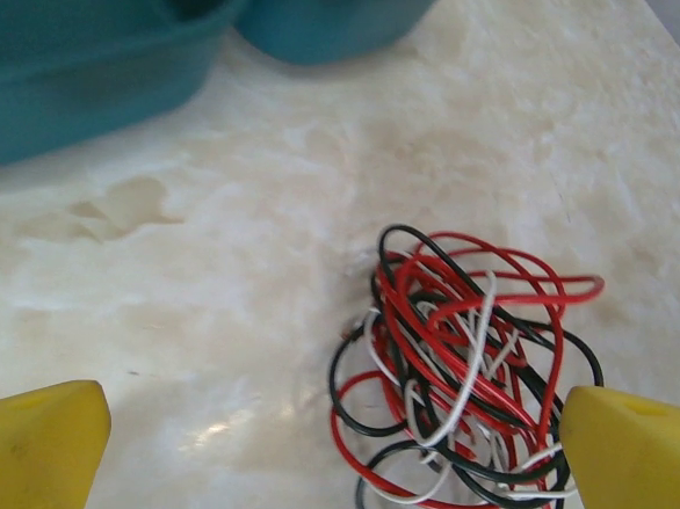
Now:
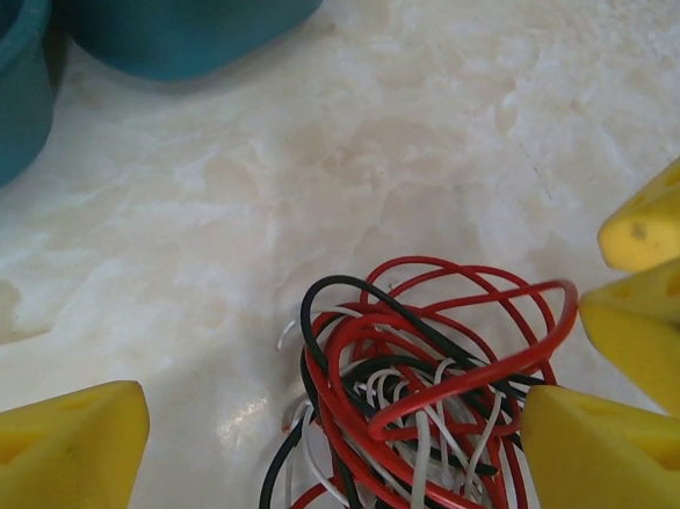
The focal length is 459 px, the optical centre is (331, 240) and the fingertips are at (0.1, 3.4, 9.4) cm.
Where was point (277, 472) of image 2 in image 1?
[338, 358]
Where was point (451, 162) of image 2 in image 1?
[494, 175]
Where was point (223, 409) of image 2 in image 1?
[300, 309]
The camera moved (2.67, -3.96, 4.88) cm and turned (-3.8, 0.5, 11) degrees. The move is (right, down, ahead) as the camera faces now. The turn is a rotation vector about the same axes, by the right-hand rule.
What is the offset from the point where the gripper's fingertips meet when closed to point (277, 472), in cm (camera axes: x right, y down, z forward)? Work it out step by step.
Same point in image 1: (338, 358)
Lens distortion: small
With the camera's turn undone = (338, 358) rotated by (3.8, -0.5, -11) degrees = (353, 323)
Shift in y = 323 - 472 = -149 px
Pixels from centre = 323 - 240 = 83 px
Depth = (focal length * move down - pixels from centre * move ahead) / shift = (459 * (-3.96) - 83 * 4.88) / (-149) = (-1817.64 - 405.04) / (-149) = -2222.68 / (-149) = 14.9 cm
Right of the camera = (x - centre x) * depth / focal length = (277 - 331) * 14.9 / 459 = -1.8 cm
Down from the camera = (y - centre y) * depth / focal length = (472 - 240) * 14.9 / 459 = 7.5 cm
From the fingertips = (right, down, depth) - fingertips = (-1.8, 7.5, 14.9) - (0.1, 3.4, 9.4) = (-1.9, 4.1, 5.5) cm
Would closing now pinch that exact spot? no
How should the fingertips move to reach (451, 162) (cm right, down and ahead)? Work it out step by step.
Same point in image 1: (494, 175)
Lens distortion: small
With the camera's turn undone = (494, 175) rotated by (3.8, -0.5, -11) degrees = (473, 114)
Shift in y = 114 - 162 = -48 px
Pixels from centre = 114 - 240 = -126 px
Depth = (focal length * move down - pixels from centre * move ahead) / shift = (459 * (-3.96) - (-126) * 4.88) / (-48) = (-1817.64 - (-614.88)) / (-48) = -1202.76 / (-48) = 25.1 cm
Right of the camera = (x - centre x) * depth / focal length = (451 - 331) * 25.1 / 459 = 6.6 cm
Down from the camera = (y - centre y) * depth / focal length = (162 - 240) * 25.1 / 459 = -4.3 cm
From the fingertips = (right, down, depth) - fingertips = (6.6, -4.3, 25.1) - (0.1, 3.4, 9.4) = (6.5, -7.7, 15.7) cm
Would closing now pinch that exact spot? no
